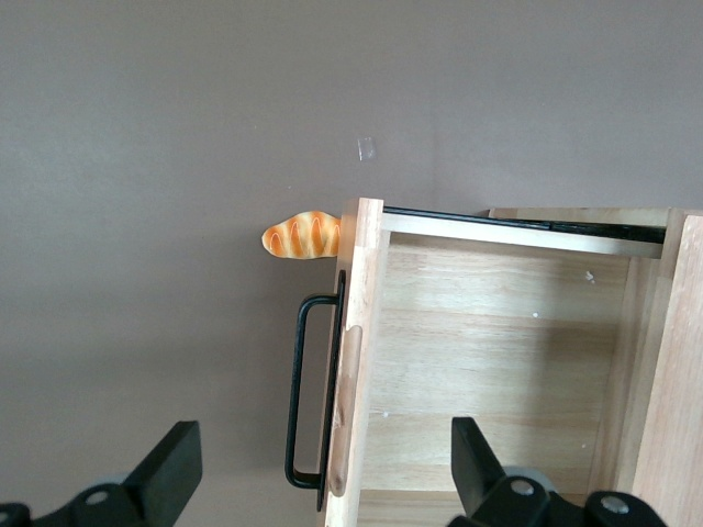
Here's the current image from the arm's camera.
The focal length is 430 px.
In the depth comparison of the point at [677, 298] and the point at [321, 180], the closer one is the point at [677, 298].
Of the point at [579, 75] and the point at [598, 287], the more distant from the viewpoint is the point at [579, 75].
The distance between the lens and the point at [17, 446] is 23.0 in.
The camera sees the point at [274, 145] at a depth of 22.4 in.
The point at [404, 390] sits 16.2 in from the camera.
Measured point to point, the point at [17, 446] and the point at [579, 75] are 37.1 in apart.
